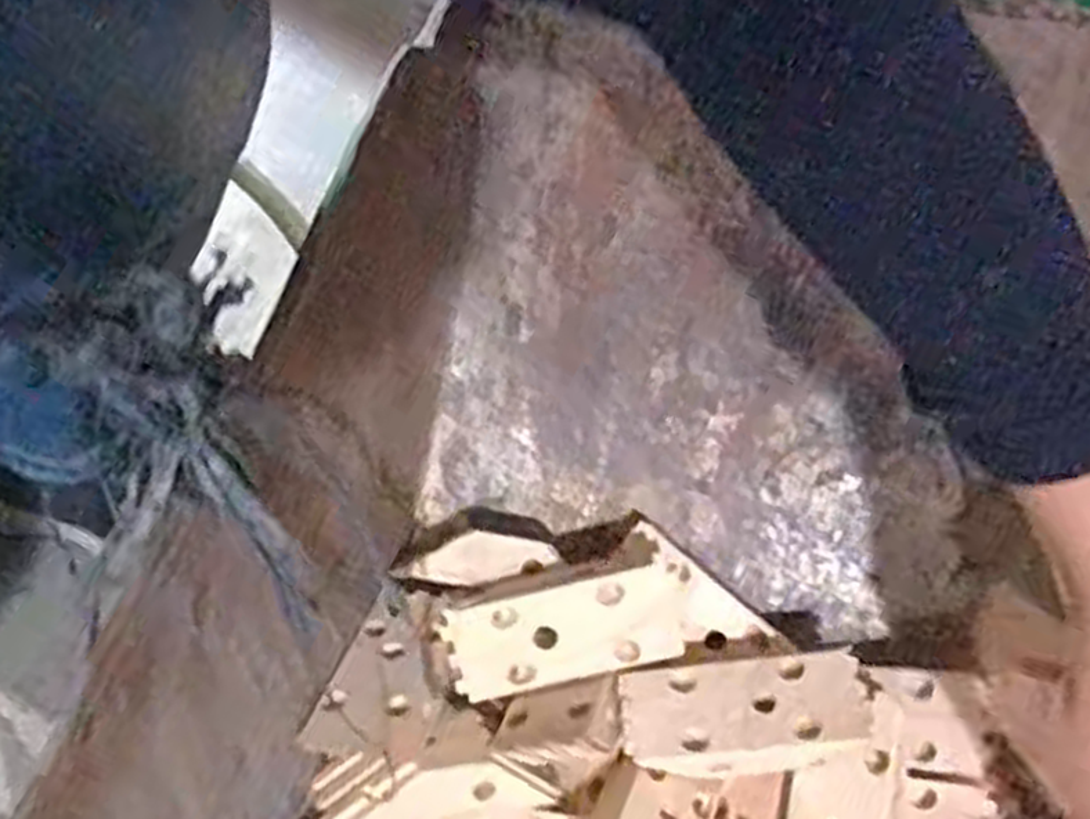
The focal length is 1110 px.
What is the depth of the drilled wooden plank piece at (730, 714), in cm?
45.3
